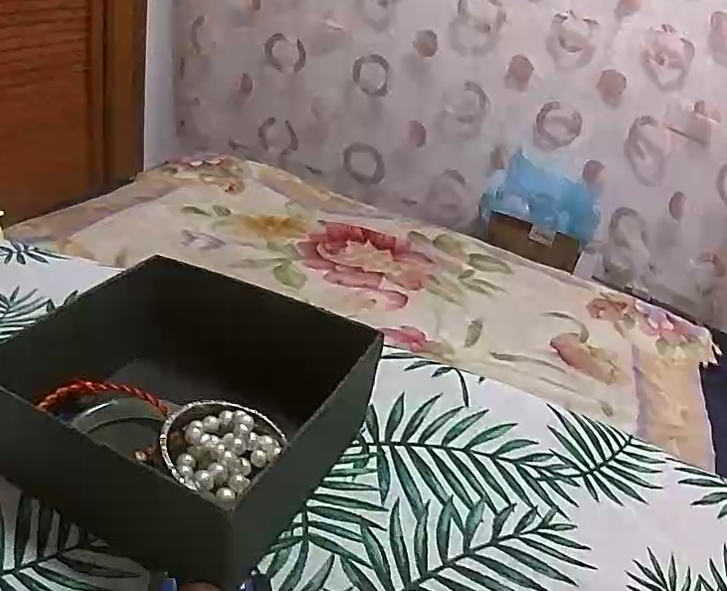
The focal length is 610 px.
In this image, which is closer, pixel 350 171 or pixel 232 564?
pixel 232 564

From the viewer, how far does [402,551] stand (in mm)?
234

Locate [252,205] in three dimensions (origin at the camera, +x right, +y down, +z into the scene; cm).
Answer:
(-23.5, -20.1, 132.8)

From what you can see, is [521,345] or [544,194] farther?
[544,194]

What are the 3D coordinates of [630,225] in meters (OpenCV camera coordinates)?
(0.905, -0.275, 1.937)

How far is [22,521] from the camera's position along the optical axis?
204 millimetres

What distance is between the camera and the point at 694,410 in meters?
0.99

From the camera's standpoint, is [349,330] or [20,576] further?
[349,330]

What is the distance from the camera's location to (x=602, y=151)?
1.91 m

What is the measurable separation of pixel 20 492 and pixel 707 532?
34.7cm

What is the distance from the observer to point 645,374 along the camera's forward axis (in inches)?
41.60

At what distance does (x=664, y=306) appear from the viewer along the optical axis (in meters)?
1.95

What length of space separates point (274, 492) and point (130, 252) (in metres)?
0.90

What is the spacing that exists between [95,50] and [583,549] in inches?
53.33

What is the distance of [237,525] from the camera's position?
17.2 cm

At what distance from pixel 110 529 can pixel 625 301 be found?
1.29 m

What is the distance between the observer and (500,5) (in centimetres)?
183.2
